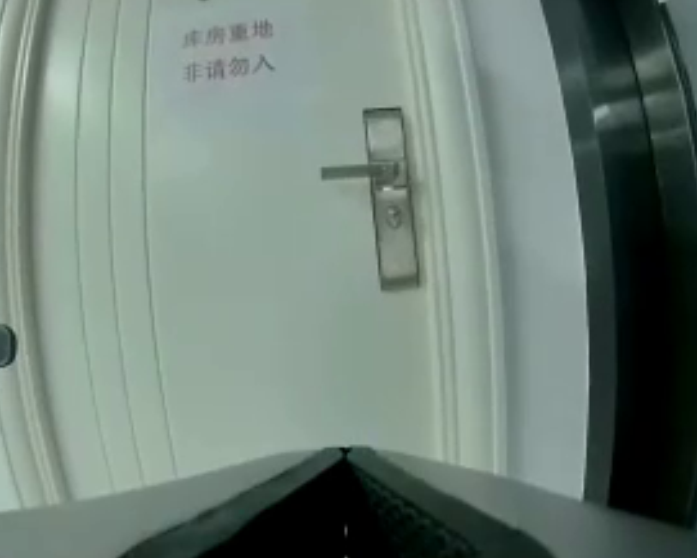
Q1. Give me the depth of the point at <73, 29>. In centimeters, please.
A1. 67.1 cm

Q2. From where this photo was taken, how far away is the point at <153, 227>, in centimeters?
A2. 69.5 cm

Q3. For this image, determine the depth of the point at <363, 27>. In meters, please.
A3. 0.681 m

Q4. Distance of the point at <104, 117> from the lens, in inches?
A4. 26.9 in

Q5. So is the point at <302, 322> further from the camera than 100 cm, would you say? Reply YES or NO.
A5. NO

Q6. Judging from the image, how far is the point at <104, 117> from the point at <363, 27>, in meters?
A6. 0.562 m

